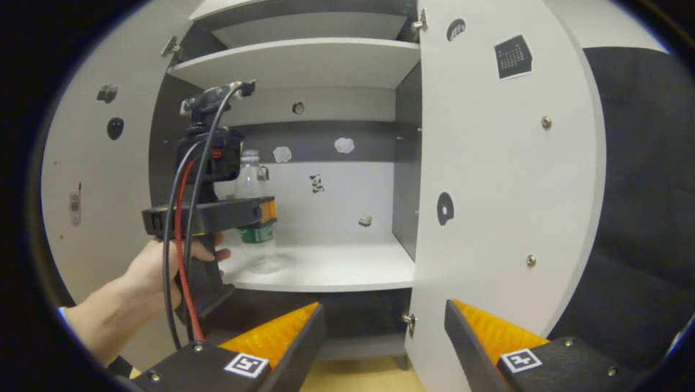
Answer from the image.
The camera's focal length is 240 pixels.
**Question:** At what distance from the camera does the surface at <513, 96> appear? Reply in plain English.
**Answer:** Roughly 12.5 centimeters from the viewpoint.

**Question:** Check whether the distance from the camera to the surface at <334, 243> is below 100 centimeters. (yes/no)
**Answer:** yes

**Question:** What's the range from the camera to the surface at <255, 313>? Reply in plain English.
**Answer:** The surface at <255, 313> sits about 51.4 centimeters away.

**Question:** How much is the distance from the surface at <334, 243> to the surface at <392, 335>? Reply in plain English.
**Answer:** Straight line: 28.4 centimeters.

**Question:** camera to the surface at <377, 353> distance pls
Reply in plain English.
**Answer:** Its depth is about 38.5 centimeters.

